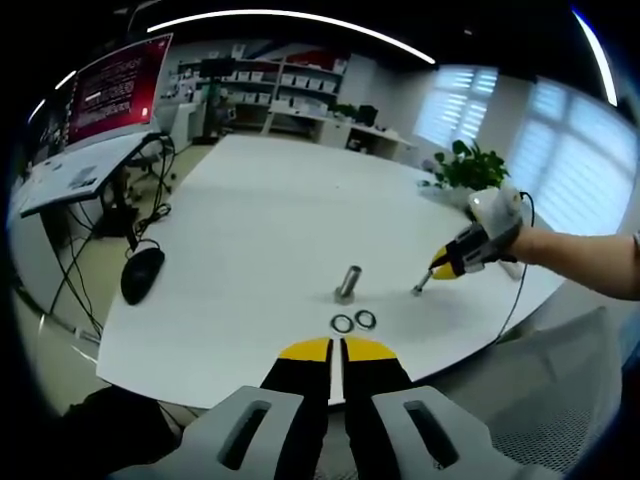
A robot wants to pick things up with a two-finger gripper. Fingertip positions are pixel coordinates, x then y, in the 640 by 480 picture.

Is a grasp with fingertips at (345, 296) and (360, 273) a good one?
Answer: Yes

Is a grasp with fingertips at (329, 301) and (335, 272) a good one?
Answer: No

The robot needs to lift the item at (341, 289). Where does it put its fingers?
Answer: [[340, 275], [359, 289]]

